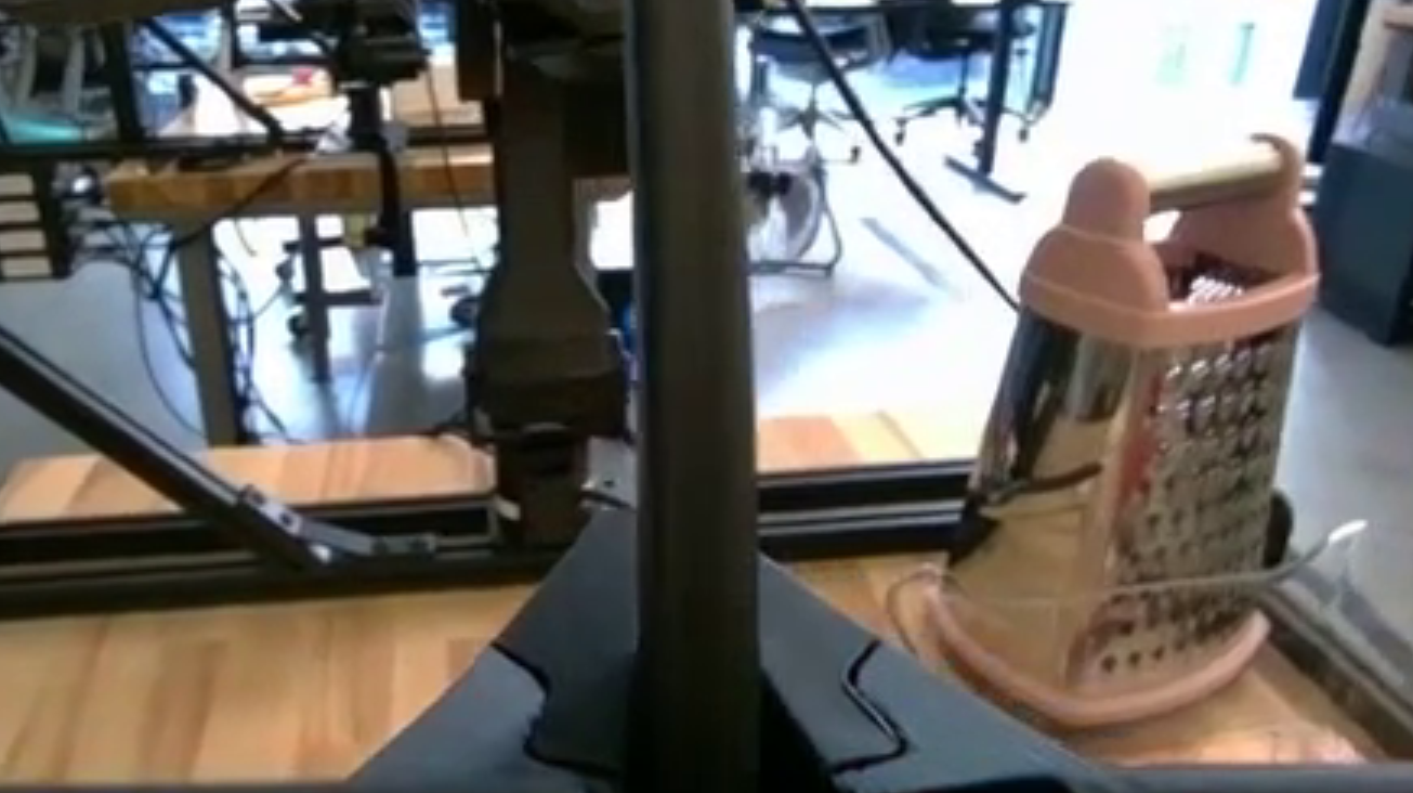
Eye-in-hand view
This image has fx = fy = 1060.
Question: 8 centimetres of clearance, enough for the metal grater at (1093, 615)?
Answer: no

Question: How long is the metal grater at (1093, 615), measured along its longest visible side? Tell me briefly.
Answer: Looks like 23.8 centimetres.

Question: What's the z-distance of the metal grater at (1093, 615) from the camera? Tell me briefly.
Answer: It's 45.9 centimetres away.

